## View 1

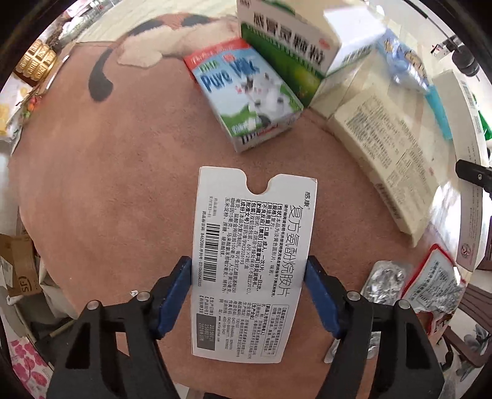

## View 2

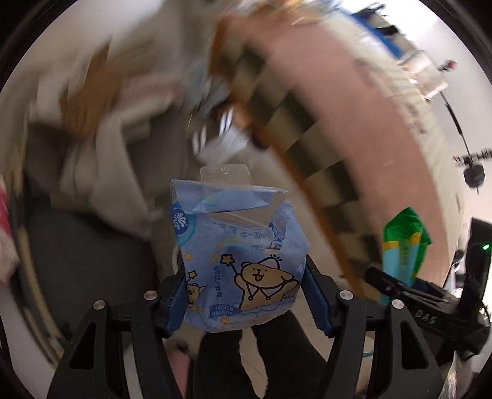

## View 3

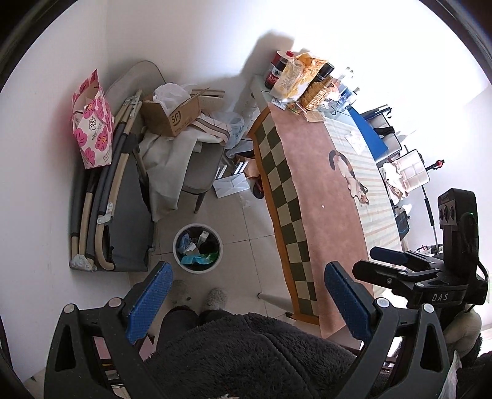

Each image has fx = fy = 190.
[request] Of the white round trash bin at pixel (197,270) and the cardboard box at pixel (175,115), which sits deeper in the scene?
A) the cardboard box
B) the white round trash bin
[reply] B
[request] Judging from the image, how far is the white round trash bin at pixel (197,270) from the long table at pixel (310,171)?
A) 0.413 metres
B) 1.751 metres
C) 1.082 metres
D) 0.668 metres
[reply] D
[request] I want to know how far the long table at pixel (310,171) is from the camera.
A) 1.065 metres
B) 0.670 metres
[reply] B
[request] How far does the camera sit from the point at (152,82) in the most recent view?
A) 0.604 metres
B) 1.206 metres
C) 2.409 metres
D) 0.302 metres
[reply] A
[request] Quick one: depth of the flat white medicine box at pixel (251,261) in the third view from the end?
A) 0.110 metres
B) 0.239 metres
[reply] A
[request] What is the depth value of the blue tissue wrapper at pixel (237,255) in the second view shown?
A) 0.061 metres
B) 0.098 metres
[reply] B
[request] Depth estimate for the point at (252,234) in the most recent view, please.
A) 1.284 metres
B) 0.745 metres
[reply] A
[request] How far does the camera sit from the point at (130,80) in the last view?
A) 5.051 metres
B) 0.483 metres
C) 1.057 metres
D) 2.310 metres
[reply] B
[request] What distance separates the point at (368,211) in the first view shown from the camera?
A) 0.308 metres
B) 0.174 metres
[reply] B
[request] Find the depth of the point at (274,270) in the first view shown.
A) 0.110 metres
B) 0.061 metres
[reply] A
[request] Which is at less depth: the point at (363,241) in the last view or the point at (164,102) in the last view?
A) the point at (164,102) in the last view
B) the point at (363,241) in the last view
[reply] A
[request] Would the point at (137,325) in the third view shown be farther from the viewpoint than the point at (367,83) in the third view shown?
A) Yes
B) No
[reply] B
